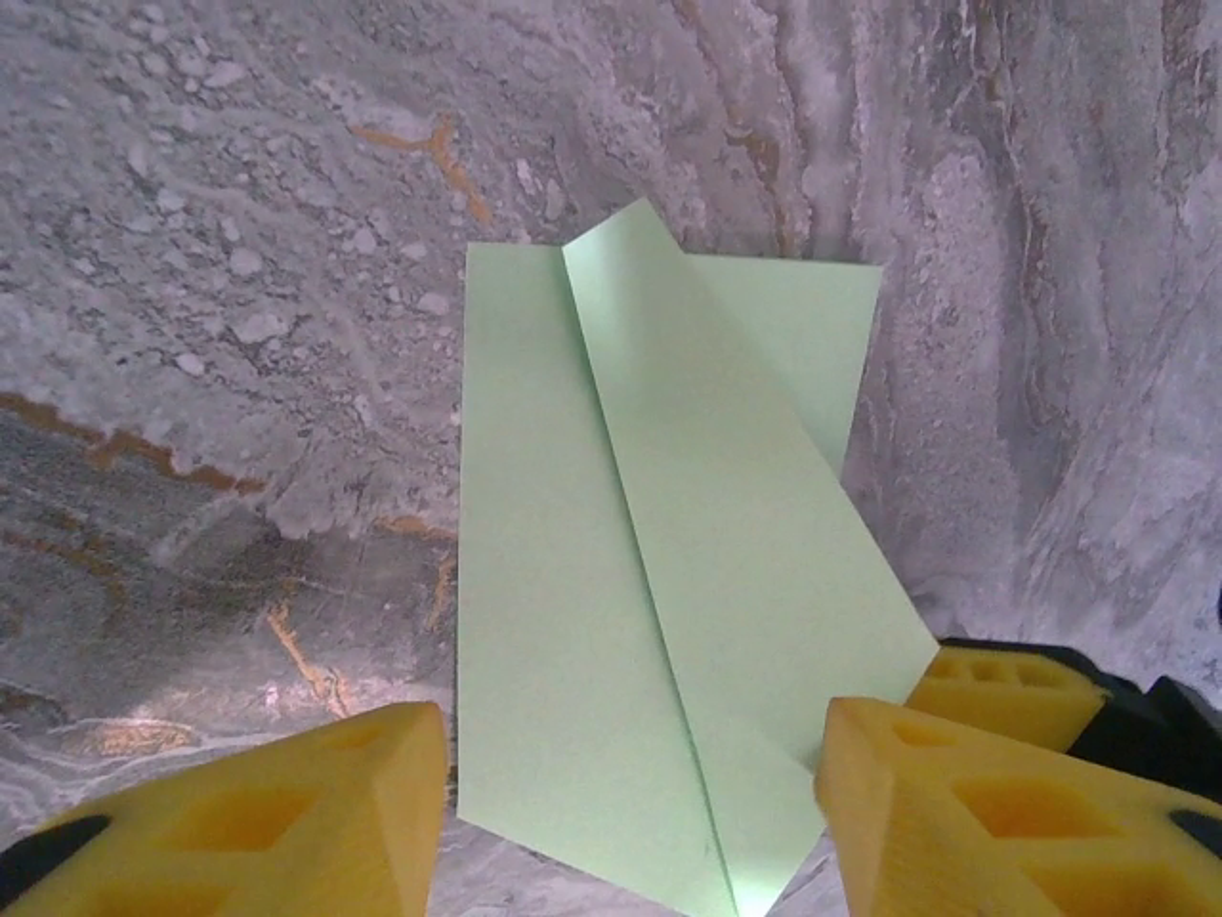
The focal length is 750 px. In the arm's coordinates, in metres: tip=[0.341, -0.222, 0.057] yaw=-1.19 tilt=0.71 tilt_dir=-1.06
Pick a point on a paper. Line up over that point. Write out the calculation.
Paper: pixel (655, 654)
Spot straight below the gripper: (466, 606)
Error right in the picture: about 0.038 m
Error up in the picture: about -0.024 m
Picture right, in the arm's axes = (cos(yaw), sin(yaw)) = (cos(-1.19), sin(-1.19)) = (0.372, -0.928)
Picture up, in the arm's axes = (-sin(yaw), cos(yaw)) = (0.928, 0.372)
Move = error right * picture right + error up * picture up = 0.038 * (0.372, -0.928) + (-0.024) * (0.928, 0.372) = (-0.008, -0.044) m
New position = tip + move = (0.341, -0.222) + (-0.008, -0.044) = (0.333, -0.266) m
Distance to move = sqrt((-0.008)^2 + (-0.044)^2) = 0.045 m
Lined up before the move (within 0.02 m)? 0.045 >= 0.02, so no
